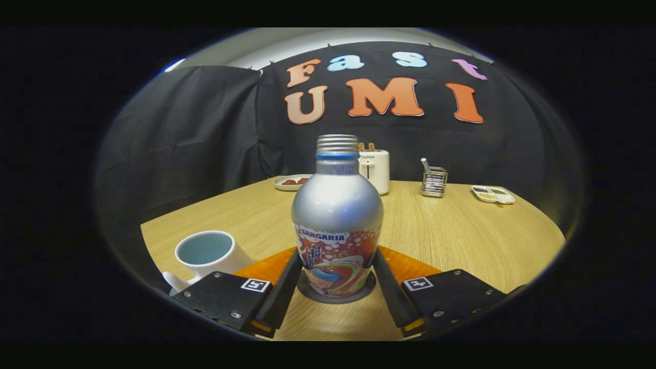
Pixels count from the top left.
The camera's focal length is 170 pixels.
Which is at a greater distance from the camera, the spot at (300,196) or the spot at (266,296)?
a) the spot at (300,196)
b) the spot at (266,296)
a
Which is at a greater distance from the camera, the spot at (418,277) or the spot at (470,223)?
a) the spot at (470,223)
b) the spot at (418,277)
a
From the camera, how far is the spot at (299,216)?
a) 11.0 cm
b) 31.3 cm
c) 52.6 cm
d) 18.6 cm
a
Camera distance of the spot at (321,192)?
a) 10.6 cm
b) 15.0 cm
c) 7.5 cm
a
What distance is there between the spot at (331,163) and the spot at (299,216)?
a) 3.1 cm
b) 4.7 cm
b
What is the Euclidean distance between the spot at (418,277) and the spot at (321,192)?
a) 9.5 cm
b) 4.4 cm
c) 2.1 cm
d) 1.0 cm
a
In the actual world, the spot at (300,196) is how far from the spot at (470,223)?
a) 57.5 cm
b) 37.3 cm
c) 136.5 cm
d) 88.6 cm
b
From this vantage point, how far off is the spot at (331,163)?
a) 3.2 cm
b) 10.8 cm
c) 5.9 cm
b
